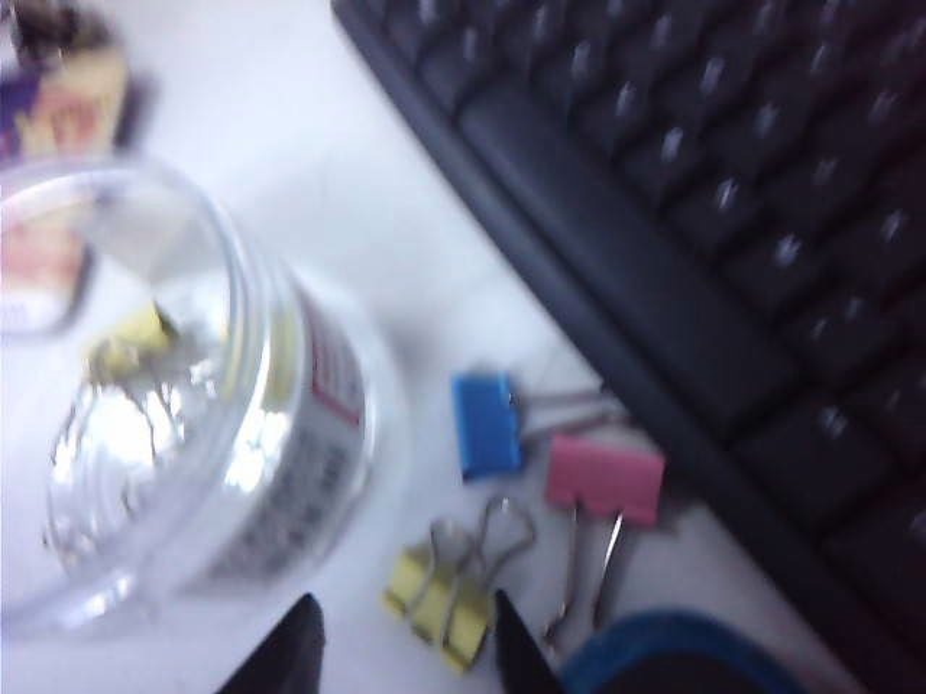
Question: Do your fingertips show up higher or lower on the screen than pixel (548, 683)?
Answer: higher

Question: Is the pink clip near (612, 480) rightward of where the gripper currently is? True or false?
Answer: true

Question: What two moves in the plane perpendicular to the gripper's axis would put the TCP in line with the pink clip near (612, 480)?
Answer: 1.6 in right / 0.9 in down

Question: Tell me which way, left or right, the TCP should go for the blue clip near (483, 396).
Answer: right

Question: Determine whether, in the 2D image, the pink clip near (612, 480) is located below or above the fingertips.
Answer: above

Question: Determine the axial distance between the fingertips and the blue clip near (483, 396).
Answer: 2.8 in

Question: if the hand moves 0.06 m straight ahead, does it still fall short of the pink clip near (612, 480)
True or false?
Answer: false

